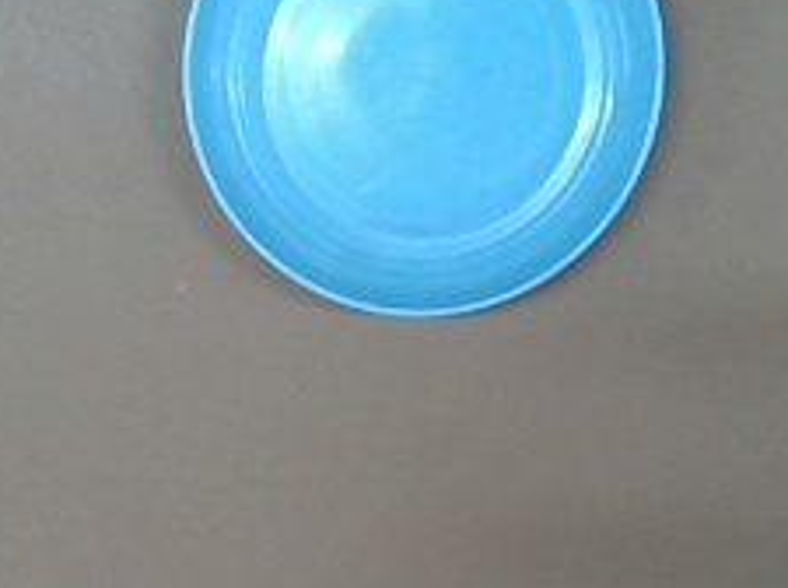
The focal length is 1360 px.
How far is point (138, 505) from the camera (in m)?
0.643
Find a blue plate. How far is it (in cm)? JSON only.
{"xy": [425, 26], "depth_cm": 57.7}
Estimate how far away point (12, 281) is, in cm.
62.1
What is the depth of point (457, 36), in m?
0.578
